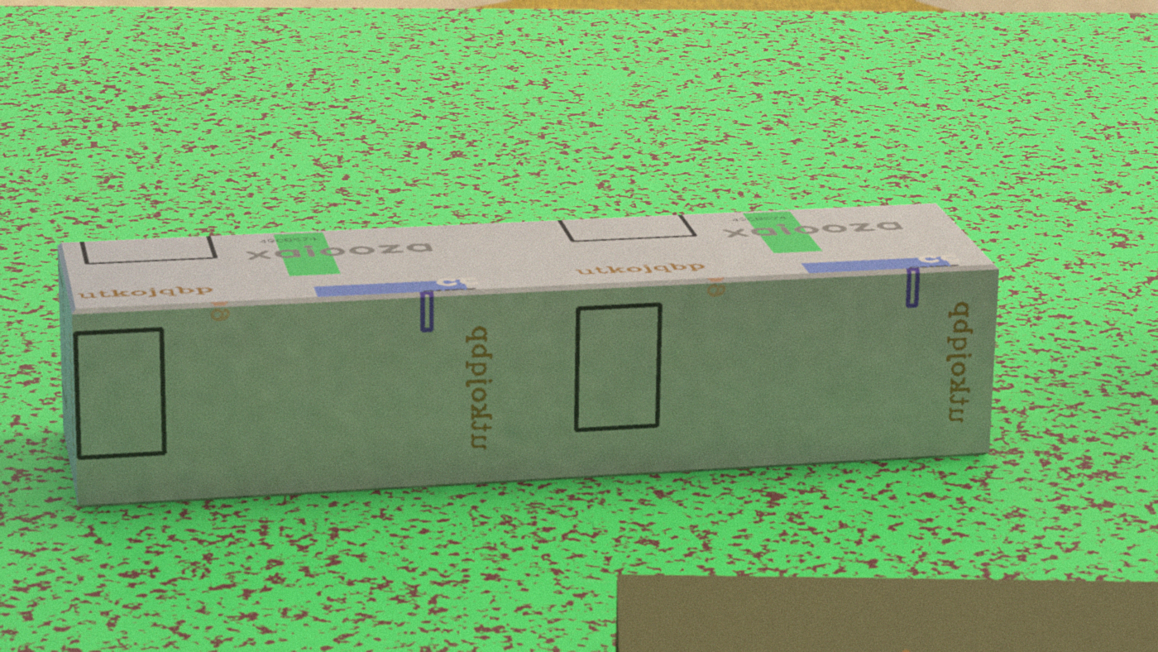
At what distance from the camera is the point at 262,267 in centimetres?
71.2

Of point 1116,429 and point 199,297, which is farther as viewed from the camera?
point 1116,429

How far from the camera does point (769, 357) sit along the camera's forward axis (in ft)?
2.35

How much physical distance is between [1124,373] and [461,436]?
15.3cm

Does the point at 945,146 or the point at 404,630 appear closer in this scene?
the point at 404,630

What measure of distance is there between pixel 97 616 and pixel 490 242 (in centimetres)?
12.1

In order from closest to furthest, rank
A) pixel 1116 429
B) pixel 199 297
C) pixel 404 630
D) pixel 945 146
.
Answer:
1. pixel 404 630
2. pixel 199 297
3. pixel 1116 429
4. pixel 945 146

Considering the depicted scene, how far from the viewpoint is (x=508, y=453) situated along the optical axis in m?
0.71

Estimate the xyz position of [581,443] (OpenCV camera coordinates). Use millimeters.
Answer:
(1, 22, 715)

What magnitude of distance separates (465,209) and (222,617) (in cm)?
24.3

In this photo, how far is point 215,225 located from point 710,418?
0.617ft

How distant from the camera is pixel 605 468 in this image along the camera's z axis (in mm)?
718

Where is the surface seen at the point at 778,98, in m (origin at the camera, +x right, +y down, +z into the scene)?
(0.052, -0.059, 0.976)

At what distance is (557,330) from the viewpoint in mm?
706

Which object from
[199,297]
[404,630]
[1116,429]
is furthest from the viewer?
[1116,429]

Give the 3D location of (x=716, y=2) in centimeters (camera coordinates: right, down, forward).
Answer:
(17.9, -42.0, 485.9)

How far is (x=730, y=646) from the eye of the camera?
605 millimetres

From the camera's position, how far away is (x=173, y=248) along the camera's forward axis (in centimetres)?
72.2

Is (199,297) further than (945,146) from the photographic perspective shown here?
No

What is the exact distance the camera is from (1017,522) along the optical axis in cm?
70.0

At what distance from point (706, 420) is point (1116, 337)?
0.404 feet

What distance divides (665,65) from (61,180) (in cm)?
18.6

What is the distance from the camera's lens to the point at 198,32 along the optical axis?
103.1 cm
